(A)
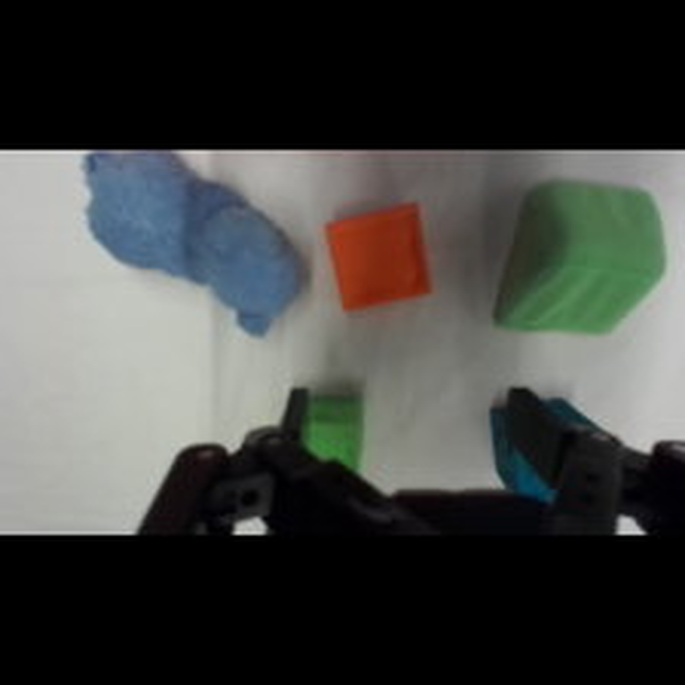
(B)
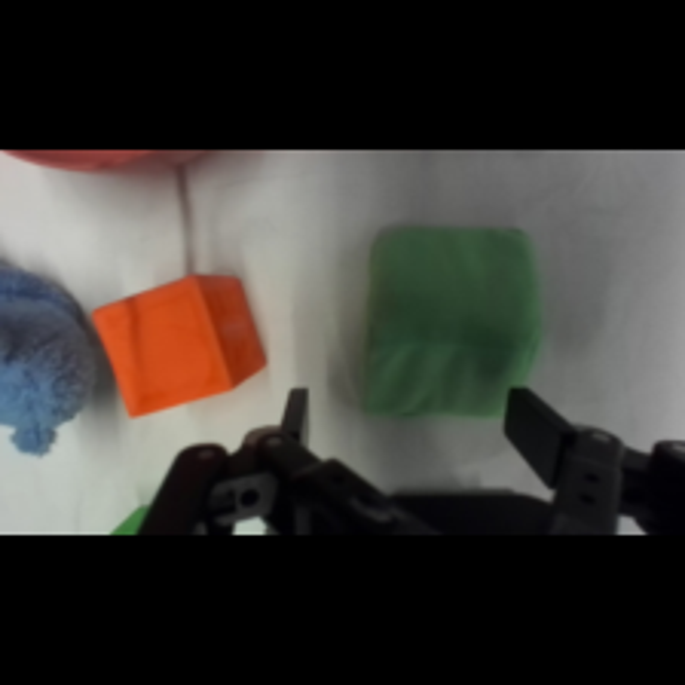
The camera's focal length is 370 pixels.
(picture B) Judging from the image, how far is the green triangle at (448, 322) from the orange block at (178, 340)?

121 millimetres

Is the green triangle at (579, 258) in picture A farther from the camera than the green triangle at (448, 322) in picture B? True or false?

true

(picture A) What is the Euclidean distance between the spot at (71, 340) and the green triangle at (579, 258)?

374 millimetres

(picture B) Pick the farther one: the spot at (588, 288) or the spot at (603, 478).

the spot at (588, 288)

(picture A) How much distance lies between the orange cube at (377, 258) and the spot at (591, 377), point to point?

193 millimetres

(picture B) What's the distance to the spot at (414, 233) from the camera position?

179 millimetres

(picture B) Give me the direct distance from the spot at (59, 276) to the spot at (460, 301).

237 millimetres

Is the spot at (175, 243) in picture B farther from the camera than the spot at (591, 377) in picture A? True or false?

false

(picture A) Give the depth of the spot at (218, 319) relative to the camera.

292 millimetres

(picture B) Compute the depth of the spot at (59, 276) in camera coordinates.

228 millimetres

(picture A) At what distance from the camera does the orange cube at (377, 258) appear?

225 millimetres

